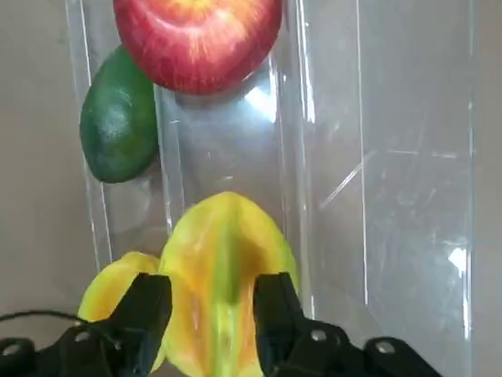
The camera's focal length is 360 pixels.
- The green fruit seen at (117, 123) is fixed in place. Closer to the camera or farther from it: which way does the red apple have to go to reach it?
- Farther.
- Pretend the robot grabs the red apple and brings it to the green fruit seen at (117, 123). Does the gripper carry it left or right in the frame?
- Left.
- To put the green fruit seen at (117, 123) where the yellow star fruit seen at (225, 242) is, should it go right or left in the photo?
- Right.
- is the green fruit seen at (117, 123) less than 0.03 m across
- No.
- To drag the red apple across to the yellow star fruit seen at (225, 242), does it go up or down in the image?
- Down.
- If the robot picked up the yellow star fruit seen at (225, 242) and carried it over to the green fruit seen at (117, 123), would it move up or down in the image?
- Up.
